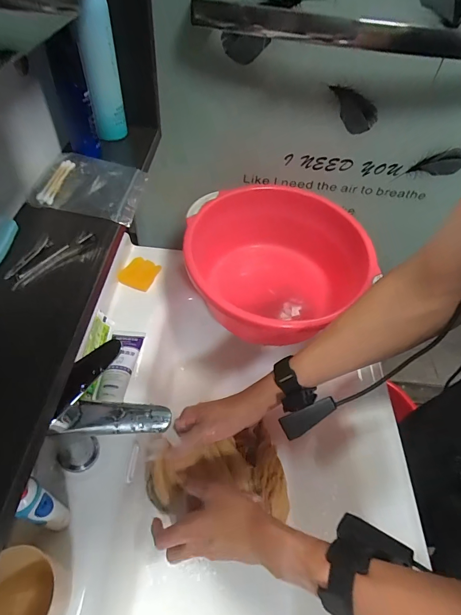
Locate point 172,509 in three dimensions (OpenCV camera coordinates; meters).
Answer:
(-0.075, 0.260, 0.456)

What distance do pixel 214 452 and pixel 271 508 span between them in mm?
135

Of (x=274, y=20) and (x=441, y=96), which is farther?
(x=441, y=96)

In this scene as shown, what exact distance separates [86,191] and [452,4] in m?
0.516

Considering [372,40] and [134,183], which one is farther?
[372,40]

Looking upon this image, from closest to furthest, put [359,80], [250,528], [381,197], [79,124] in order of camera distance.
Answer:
[250,528] < [79,124] < [359,80] < [381,197]

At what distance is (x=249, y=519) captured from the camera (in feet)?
1.201

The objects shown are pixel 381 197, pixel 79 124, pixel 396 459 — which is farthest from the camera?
pixel 381 197

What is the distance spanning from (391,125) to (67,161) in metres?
0.489

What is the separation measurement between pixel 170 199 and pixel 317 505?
701mm

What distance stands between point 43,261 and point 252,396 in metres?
0.292

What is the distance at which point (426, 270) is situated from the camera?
349mm

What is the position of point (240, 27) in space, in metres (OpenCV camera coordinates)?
(0.014, -0.375, 0.475)

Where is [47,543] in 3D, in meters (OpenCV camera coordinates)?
(-0.206, 0.265, 0.398)

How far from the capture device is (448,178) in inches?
24.55

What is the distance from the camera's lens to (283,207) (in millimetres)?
670

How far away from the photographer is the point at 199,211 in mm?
606

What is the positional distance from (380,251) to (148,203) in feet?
1.745

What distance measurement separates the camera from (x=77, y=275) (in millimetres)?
318

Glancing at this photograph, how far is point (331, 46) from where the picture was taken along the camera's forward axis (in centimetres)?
47.3

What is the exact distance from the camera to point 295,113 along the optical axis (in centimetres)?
57.3

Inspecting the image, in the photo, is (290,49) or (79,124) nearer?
(79,124)

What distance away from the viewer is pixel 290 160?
2.065ft
